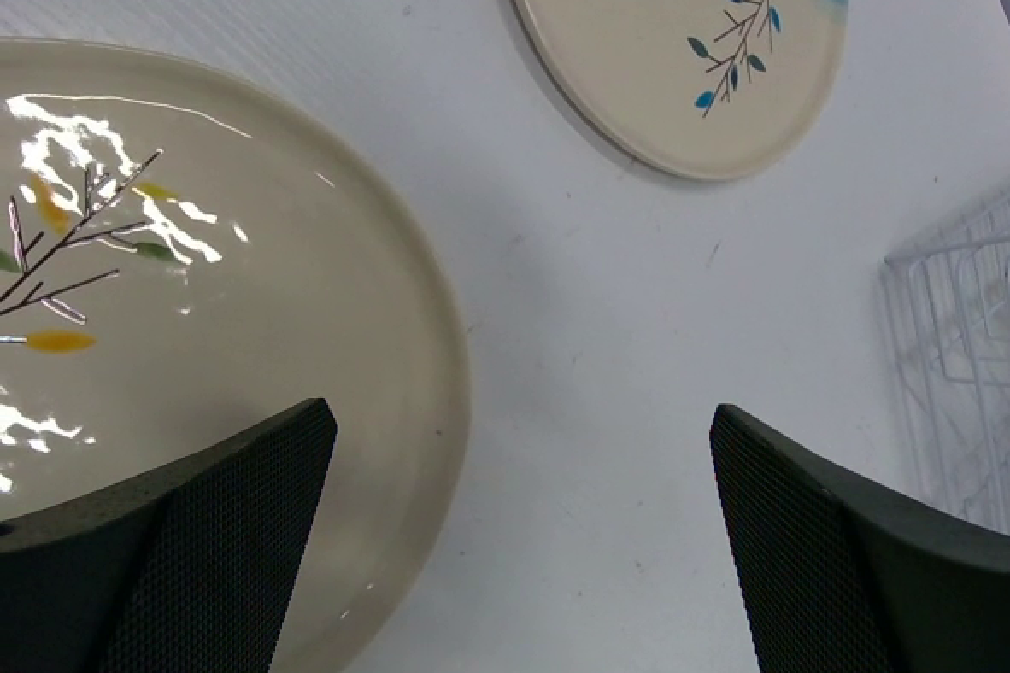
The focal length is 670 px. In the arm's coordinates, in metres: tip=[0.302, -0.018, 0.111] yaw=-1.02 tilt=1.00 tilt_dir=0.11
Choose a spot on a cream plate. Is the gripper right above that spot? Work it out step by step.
Cream plate: at (205, 313)
Spot straight below the gripper: (376, 379)
Error right in the picture ≈ -0.052 m
Error up in the picture ≈ 0.022 m
Picture right, in the arm's axes = (cos(yaw), sin(yaw)) = (cos(-1.02), sin(-1.02)) = (0.523, -0.852)
Picture up, in the arm's axes = (-sin(yaw), cos(yaw)) = (0.852, 0.523)
Move = error right * picture right + error up * picture up = -0.052 * (0.523, -0.852) + 0.022 * (0.852, 0.523) = (-0.008, 0.056) m
Target = tip + move = (0.302, -0.018) + (-0.008, 0.056) = (0.294, 0.038) m
Length of the move = sqrt((-0.008)^2 + 0.056^2) = 0.057 m
Lined up (within 0.02 m)? 0.057 >= 0.02, so no
